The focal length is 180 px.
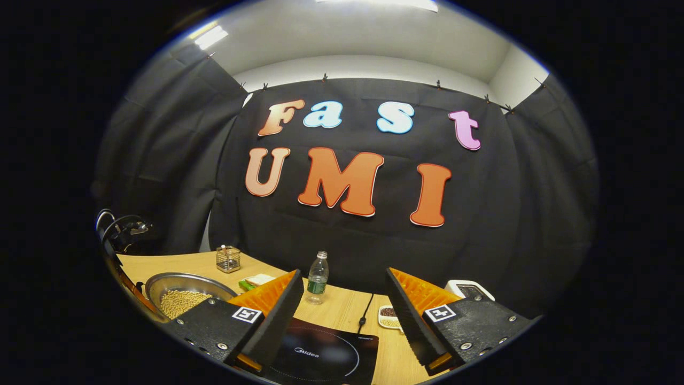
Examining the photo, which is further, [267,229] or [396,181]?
[267,229]

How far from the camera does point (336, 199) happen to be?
732 millimetres

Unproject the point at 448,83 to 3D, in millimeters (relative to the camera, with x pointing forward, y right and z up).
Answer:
(768, 742, 908)

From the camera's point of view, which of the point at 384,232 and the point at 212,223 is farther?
the point at 212,223

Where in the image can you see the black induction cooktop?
(320, 353)

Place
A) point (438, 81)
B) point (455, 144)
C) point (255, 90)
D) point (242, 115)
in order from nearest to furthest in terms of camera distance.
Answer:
point (455, 144)
point (438, 81)
point (242, 115)
point (255, 90)

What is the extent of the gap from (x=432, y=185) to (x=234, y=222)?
3.502 feet

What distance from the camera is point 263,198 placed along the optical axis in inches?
32.28

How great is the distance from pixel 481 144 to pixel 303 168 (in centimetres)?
92.8

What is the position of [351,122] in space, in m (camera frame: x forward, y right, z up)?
(0.778, 0.039, 0.411)

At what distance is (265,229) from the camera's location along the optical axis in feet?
2.63

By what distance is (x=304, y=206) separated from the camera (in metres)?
0.77

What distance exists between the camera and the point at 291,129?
0.84 m

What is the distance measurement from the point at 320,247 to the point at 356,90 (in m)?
1.00

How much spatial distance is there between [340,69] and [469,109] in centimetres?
104.9

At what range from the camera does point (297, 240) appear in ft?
2.50

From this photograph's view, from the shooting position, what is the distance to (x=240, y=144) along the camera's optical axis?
0.90 meters

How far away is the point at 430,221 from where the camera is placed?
0.64 m
